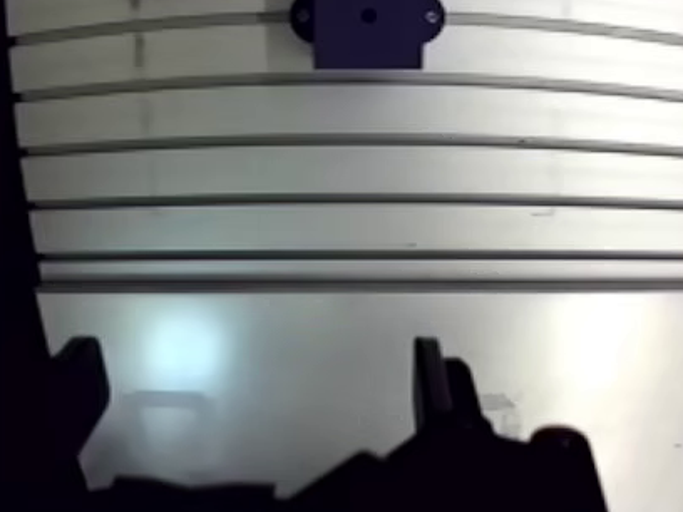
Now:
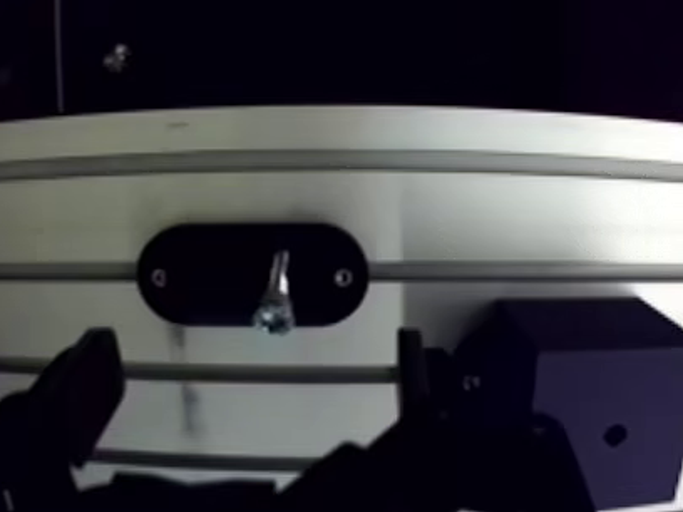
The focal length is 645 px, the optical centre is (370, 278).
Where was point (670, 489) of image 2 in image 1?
[416, 61]
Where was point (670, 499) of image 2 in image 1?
[417, 68]
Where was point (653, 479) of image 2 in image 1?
[402, 49]
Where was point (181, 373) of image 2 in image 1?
[136, 27]
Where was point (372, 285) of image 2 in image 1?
out of view
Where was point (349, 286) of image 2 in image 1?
out of view
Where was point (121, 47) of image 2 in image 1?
out of view
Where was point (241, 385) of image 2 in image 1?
[170, 30]
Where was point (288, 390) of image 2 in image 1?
[197, 31]
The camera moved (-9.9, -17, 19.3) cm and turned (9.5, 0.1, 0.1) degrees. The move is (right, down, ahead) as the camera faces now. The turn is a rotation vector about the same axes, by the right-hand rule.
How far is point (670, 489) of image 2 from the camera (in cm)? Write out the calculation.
Same point in image 1: (416, 61)
Lens distortion: too large to triangulate
Depth ≈ 24.5 cm
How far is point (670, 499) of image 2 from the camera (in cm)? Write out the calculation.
Same point in image 1: (417, 68)
Lens distortion: too large to triangulate
Depth ≈ 24.7 cm
